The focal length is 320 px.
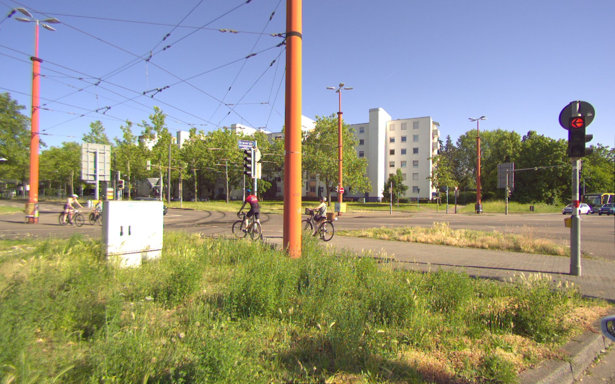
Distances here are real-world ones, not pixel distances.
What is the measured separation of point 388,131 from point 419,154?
8.83 meters

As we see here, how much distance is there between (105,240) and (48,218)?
69.2ft

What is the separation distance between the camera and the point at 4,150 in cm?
5523

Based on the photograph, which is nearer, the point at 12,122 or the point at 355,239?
the point at 355,239

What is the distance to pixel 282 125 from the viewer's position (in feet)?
25.1

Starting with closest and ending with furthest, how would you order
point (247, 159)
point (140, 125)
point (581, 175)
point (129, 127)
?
point (247, 159)
point (140, 125)
point (129, 127)
point (581, 175)

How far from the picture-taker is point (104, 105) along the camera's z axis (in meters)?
14.0

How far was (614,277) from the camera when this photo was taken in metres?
6.21

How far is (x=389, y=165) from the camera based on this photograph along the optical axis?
73.3 meters

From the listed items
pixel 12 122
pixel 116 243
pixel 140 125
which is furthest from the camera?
pixel 12 122

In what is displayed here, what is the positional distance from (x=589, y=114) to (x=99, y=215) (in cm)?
1041

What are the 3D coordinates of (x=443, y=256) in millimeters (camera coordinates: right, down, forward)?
(3460, 1537, 8142)

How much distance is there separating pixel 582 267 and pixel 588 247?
3.96 m

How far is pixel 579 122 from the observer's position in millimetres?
6324

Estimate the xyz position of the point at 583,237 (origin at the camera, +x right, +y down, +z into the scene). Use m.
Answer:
(10.47, 1.61, 12.08)

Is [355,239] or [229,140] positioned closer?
[355,239]

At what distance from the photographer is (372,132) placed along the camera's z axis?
233 ft

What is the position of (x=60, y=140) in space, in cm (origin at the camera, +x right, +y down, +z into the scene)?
(-4975, -1045, 6288)

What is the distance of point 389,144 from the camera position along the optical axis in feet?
241

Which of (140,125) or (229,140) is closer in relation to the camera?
(140,125)

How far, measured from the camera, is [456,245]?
10.1m

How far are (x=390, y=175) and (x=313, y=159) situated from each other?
1691 centimetres

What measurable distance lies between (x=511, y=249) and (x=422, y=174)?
208ft
